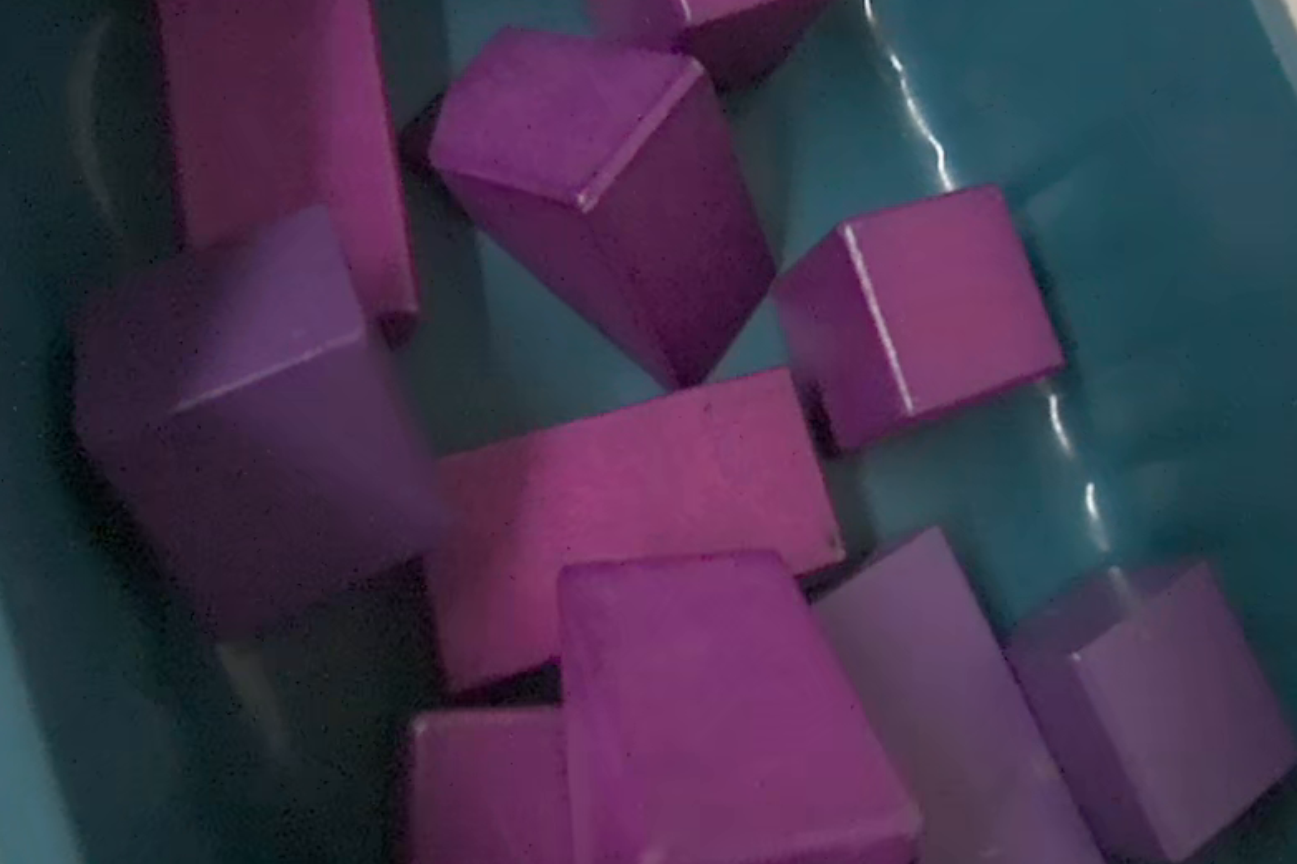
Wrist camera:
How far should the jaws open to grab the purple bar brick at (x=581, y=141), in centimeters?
3.6
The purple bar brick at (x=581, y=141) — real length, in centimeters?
5.5
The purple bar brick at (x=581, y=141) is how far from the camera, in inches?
6.0
